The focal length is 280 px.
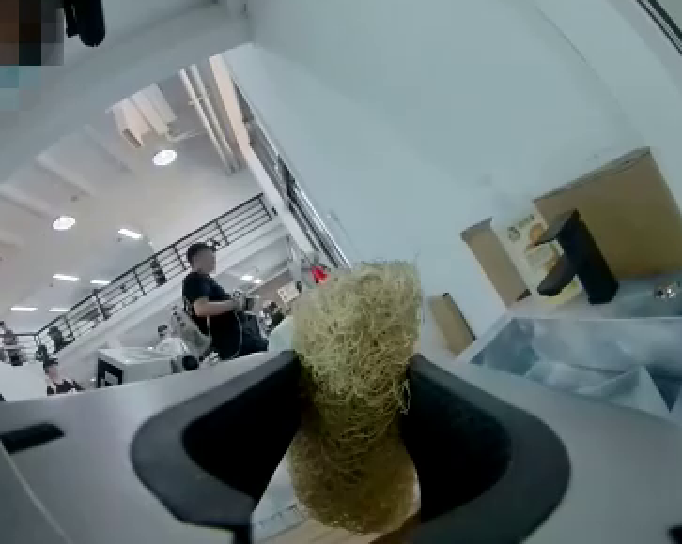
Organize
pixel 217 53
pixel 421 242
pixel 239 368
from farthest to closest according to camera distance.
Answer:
pixel 217 53 > pixel 421 242 > pixel 239 368

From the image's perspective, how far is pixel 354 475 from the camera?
88 mm

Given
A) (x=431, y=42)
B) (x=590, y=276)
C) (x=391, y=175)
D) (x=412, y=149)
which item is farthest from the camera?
(x=391, y=175)

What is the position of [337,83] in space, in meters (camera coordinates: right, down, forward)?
(-0.023, -0.757, 0.982)

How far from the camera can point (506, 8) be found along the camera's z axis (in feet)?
1.032

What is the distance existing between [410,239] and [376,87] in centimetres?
68.9

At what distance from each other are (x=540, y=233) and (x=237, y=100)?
5278 mm

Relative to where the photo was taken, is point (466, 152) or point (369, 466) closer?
point (369, 466)

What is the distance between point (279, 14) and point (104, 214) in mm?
6211

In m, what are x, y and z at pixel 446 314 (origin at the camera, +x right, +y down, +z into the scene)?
(0.487, 0.207, 1.282)

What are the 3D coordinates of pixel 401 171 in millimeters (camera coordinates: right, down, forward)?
(225, -373, 994)

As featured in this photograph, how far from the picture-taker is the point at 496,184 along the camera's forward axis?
2.064 ft

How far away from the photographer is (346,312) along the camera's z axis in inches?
3.70

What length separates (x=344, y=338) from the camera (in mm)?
92

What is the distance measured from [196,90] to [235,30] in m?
3.553

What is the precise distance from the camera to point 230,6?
119.1 cm

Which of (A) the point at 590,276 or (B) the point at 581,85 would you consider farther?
(A) the point at 590,276

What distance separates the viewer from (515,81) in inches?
15.99

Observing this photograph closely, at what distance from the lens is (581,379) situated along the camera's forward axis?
1.460ft

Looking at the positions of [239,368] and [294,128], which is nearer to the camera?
[239,368]

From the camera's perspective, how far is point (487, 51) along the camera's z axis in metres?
0.410

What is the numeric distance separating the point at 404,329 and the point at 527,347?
65.4 centimetres

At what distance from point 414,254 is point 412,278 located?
128.1 centimetres
